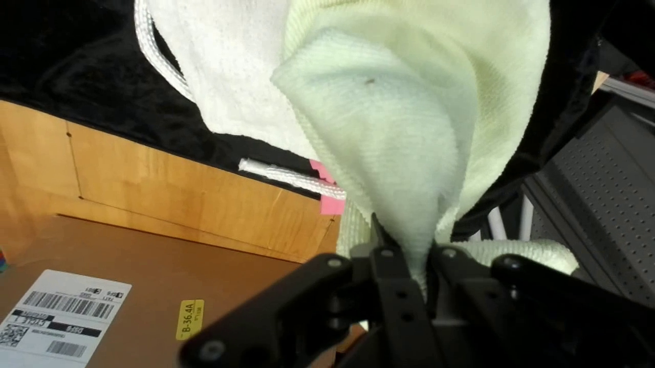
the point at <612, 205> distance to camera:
0.943 meters
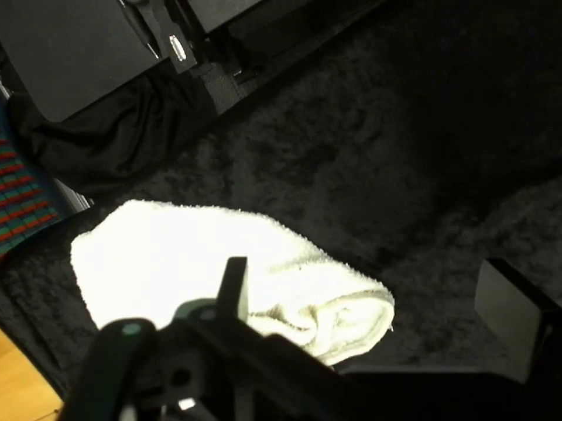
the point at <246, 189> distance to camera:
0.310 meters
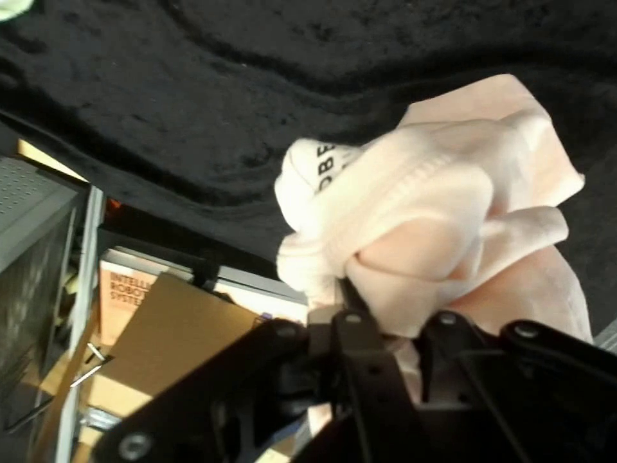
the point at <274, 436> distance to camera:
0.116 meters
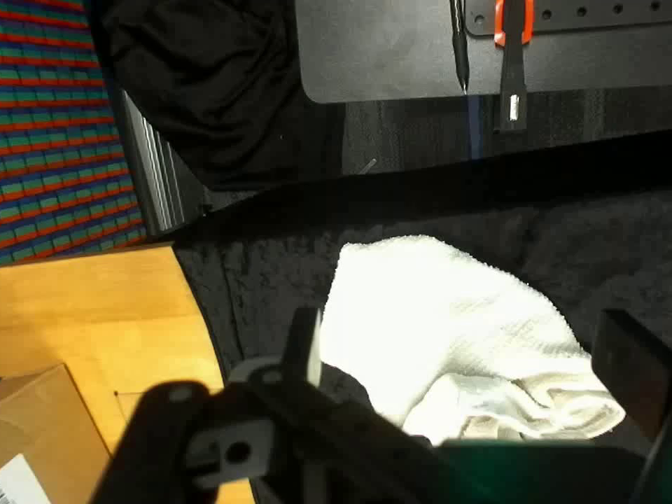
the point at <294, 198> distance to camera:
0.533 meters
